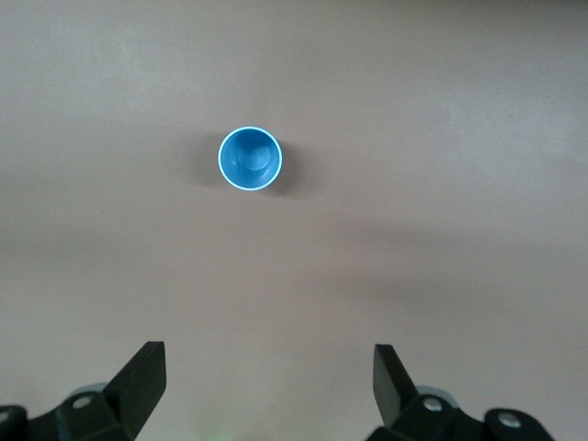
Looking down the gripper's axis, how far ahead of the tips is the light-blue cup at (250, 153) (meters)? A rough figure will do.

approximately 0.39 meters

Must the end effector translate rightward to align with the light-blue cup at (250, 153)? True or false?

false

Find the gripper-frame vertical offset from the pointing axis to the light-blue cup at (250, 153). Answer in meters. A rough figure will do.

0.12 meters up

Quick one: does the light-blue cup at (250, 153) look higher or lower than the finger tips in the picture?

higher

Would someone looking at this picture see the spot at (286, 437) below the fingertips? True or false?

true

